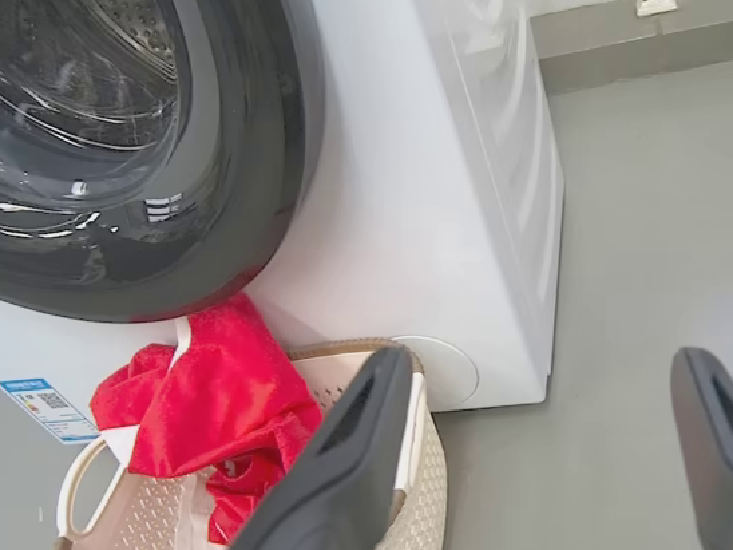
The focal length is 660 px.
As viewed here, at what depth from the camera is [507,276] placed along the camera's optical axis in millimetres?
565

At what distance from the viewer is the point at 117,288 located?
0.61 metres

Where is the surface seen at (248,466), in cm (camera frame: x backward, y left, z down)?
(-60.6, 10.1, 16.8)

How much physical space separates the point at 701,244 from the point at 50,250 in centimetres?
69.3

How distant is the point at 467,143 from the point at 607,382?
32.2 centimetres

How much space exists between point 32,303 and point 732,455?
0.67m

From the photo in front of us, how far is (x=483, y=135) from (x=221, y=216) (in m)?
0.21

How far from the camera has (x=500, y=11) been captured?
0.68 m

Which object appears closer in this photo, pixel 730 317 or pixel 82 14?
pixel 82 14

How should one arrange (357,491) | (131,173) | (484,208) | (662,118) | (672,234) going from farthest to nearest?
1. (662,118)
2. (672,234)
3. (131,173)
4. (484,208)
5. (357,491)

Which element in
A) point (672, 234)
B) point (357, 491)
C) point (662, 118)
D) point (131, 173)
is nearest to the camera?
point (357, 491)

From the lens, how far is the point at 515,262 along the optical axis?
58.9cm

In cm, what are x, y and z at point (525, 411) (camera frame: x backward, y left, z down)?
(-67.7, -16.4, 14.5)

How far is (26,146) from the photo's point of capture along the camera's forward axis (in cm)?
64.6

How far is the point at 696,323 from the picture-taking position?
0.68 m

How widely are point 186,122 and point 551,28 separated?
3.413 ft

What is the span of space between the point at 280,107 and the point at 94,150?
241 millimetres

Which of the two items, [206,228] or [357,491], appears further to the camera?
[206,228]

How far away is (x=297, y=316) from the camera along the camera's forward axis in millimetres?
641

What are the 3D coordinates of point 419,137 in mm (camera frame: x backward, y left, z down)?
(-488, -38, -100)

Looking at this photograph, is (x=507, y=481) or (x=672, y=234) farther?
(x=672, y=234)

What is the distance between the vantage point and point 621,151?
3.320 ft

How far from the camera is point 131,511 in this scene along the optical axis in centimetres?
63.3
